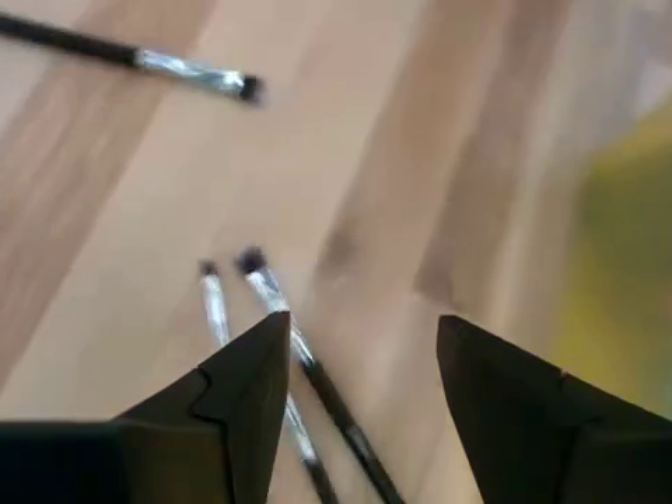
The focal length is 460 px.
<question>Pixel [420, 142] and pixel [163, 360]: which of them is farther from the lens?</question>
<answer>Out of pixel [420, 142] and pixel [163, 360], the one further from the camera is pixel [420, 142].</answer>
<question>Pixel [553, 391] and pixel [63, 188]: which of them is farther from the lens?</question>
<answer>Out of pixel [553, 391] and pixel [63, 188], the one further from the camera is pixel [63, 188].</answer>
<question>Pixel [45, 408] and pixel [160, 65]: which of them is farther from the lens?</question>
<answer>Out of pixel [45, 408] and pixel [160, 65], the one further from the camera is pixel [160, 65].</answer>
<question>From this vantage point, how far off is pixel [76, 378]?</question>
<answer>The estimated depth of pixel [76, 378] from the camera is 0.164 metres.</answer>
<question>How far apart are pixel [420, 142] and pixel [163, 360] in real space, point to point?</question>
<answer>The vector from pixel [420, 142] to pixel [163, 360] has a length of 0.148 metres.</answer>
<question>How far apart are pixel [45, 408] and pixel [553, 391] in real space, point to point?</question>
<answer>The real-world distance between pixel [45, 408] and pixel [553, 391] is approximately 0.168 metres.</answer>
<question>distance from pixel [76, 378] to pixel [63, 188]?</question>
<answer>The distance from pixel [76, 378] to pixel [63, 188] is 0.073 metres.</answer>
